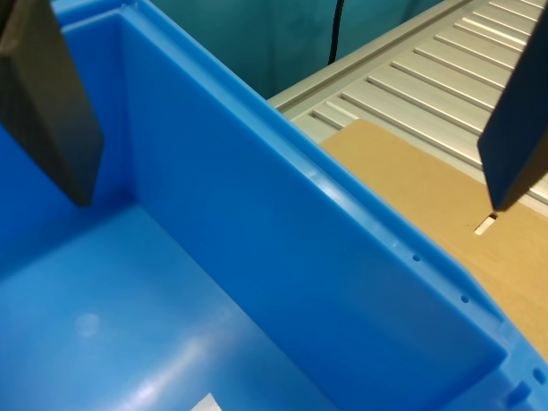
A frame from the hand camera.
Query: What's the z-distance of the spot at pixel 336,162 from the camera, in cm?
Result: The camera is 20.4cm from the spot at pixel 336,162.
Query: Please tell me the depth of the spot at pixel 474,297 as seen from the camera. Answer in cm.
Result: About 18.5cm.
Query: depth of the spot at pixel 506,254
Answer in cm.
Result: The spot at pixel 506,254 sits about 36.5cm away.
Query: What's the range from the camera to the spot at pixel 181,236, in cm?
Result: I'd estimate 31.1cm.
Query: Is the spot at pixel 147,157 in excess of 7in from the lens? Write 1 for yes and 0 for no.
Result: 1
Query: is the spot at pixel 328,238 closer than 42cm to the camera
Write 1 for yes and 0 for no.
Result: 1
